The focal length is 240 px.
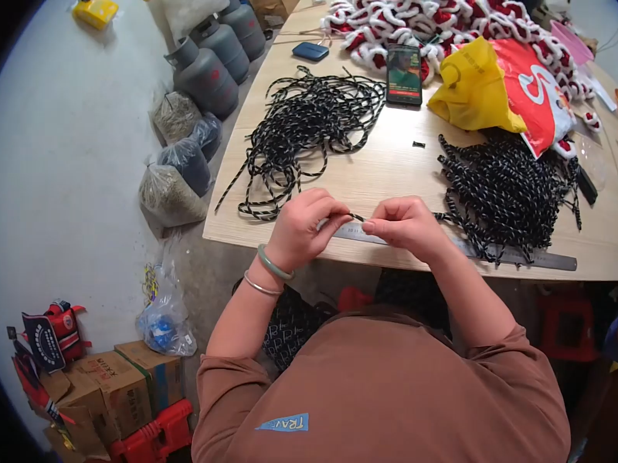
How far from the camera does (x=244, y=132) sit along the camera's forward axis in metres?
0.487

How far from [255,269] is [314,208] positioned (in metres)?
0.122

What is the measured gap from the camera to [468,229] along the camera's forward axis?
32.9cm

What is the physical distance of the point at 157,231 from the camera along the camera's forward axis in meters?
1.261

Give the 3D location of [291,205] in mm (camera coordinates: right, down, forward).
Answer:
(-22, -32, 301)

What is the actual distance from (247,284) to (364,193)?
0.242 meters

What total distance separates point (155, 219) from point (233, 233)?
1.092 meters

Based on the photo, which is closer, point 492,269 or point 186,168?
point 492,269

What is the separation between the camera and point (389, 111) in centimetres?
42.6

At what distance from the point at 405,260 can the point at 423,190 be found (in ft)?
0.426

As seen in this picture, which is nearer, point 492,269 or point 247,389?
point 247,389

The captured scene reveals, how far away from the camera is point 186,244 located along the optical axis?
1329mm

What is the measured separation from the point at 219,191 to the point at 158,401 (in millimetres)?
1181

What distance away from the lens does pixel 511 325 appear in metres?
0.233

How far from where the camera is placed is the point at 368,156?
16.34 inches

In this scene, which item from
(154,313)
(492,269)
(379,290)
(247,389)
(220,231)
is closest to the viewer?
(247,389)

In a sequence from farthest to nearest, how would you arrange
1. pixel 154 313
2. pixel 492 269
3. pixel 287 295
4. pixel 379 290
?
1. pixel 154 313
2. pixel 287 295
3. pixel 379 290
4. pixel 492 269

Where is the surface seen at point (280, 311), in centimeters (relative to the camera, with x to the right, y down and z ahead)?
(-7.7, 20.8, 59.3)

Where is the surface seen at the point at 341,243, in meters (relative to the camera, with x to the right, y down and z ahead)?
(0.054, 0.020, 0.404)

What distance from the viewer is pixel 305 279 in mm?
1058

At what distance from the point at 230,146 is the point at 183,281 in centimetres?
112.1

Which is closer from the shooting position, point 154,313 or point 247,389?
point 247,389

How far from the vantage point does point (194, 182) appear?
1239 mm
